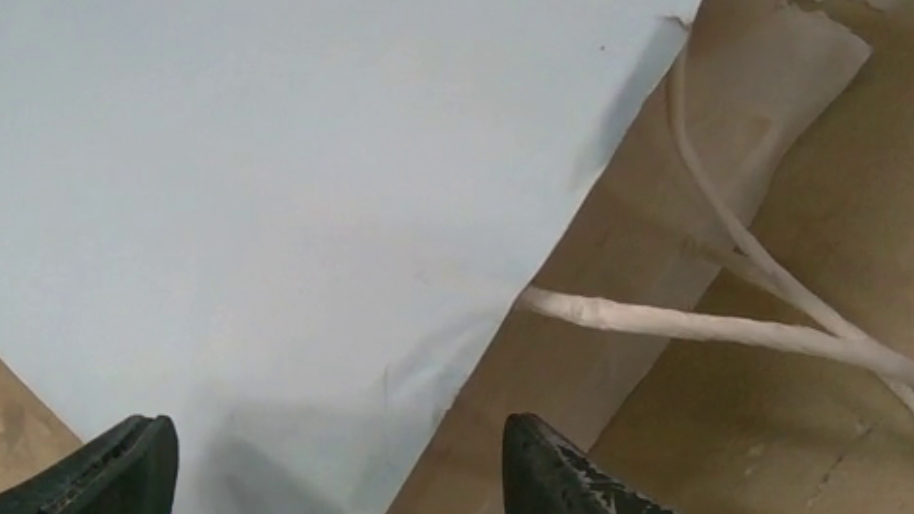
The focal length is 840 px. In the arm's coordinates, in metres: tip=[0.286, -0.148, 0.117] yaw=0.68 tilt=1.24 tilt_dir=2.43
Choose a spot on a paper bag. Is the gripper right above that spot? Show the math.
Paper bag: pixel (213, 80)
Going straight down, the gripper lands at: (335, 431)
Gap right in the picture: about -0.030 m
Gap up in the picture: about 0.079 m
Picture right, in the arm's axes = (cos(yaw), sin(yaw)) = (cos(0.68), sin(0.68)) = (0.778, 0.629)
Picture up, in the arm's axes = (-sin(yaw), cos(yaw)) = (-0.629, 0.778)
Move = gap right * picture right + gap up * picture up = -0.030 * (0.778, 0.629) + 0.079 * (-0.629, 0.778) = (-0.073, 0.043) m
Goal = tip + move = (0.286, -0.148) + (-0.073, 0.043) = (0.213, -0.105) m
Length of the move = sqrt((-0.073)^2 + 0.043^2) = 0.085 m
Lined up (within 0.02 m)? 0.085 >= 0.02, so no
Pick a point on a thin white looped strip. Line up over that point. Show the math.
Thin white looped strip: pixel (839, 344)
Going straight down, the gripper lands at: (335, 431)
Gap right in the picture: about 0.085 m
Gap up in the picture: about 0.026 m
Picture right, in the arm's axes = (cos(yaw), sin(yaw)) = (cos(0.68), sin(0.68)) = (0.778, 0.629)
Picture up, in the arm's axes = (-sin(yaw), cos(yaw)) = (-0.629, 0.778)
Move = gap right * picture right + gap up * picture up = 0.085 * (0.778, 0.629) + 0.026 * (-0.629, 0.778) = (0.050, 0.074) m
Goal = tip + move = (0.286, -0.148) + (0.050, 0.074) = (0.336, -0.074) m
Length of the move = sqrt(0.050^2 + 0.074^2) = 0.089 m
Lined up before moving (within 0.02 m)? 0.089 >= 0.02, so no
